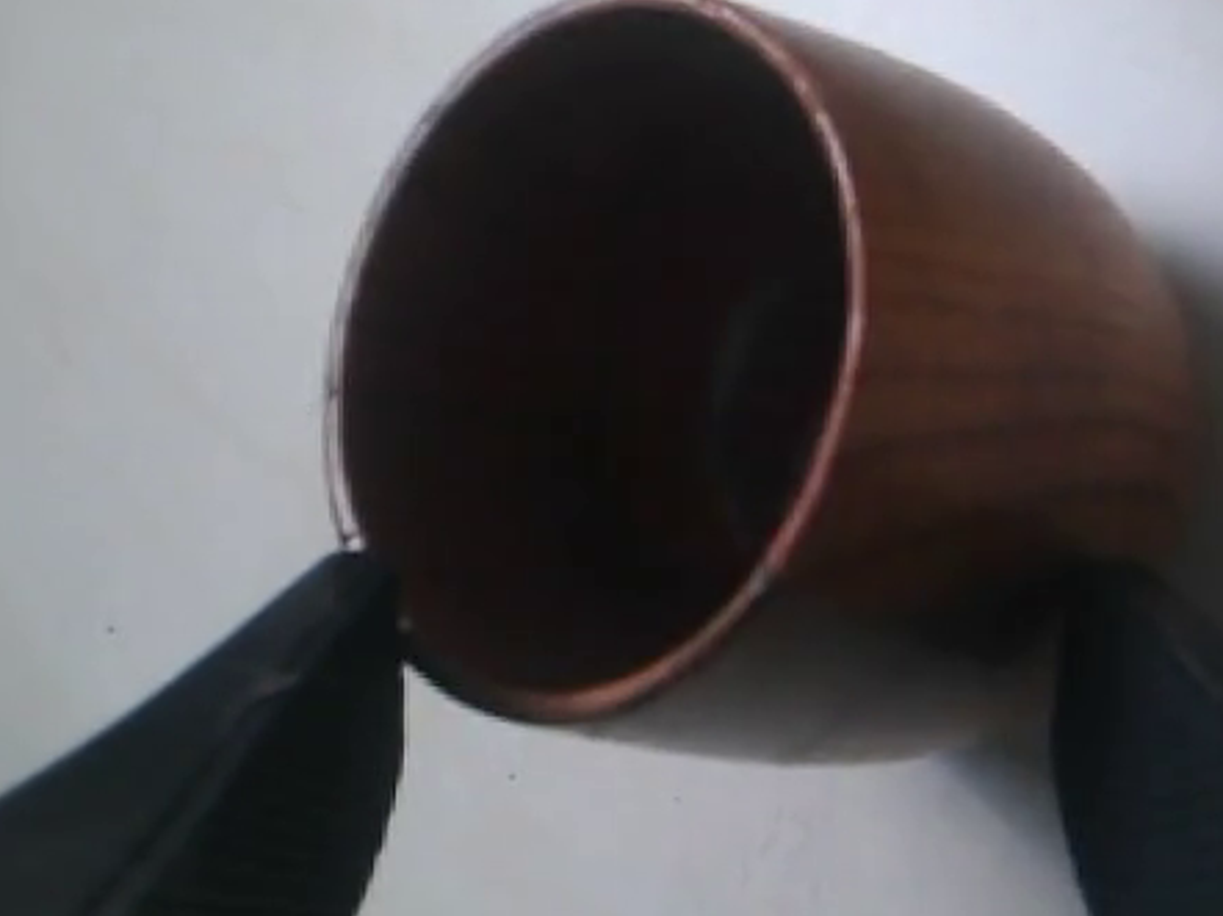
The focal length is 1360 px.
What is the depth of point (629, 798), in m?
0.20
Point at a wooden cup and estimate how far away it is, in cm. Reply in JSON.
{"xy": [753, 366], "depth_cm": 18.0}
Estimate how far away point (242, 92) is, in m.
0.31
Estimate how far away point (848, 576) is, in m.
0.10
